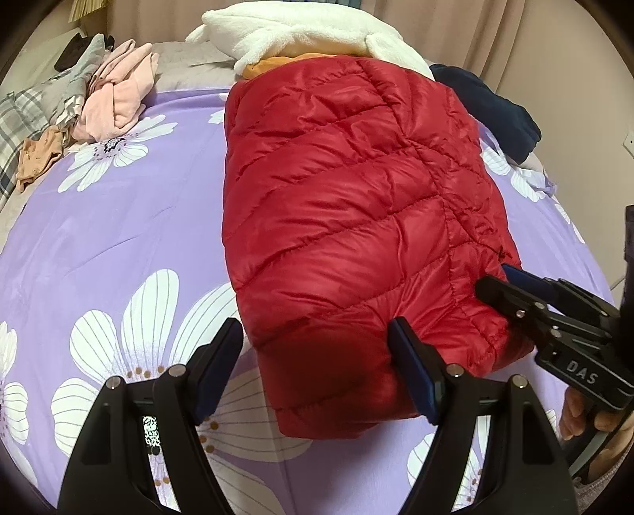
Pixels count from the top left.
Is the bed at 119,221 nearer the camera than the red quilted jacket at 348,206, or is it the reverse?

The red quilted jacket.

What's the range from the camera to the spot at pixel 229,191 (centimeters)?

Around 13.4 cm.

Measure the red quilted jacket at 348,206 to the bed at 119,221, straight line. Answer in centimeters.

Around 25.9 cm.

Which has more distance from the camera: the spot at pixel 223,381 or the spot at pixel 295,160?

The spot at pixel 295,160.

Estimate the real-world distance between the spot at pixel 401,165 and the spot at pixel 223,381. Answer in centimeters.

Around 12.7 cm.

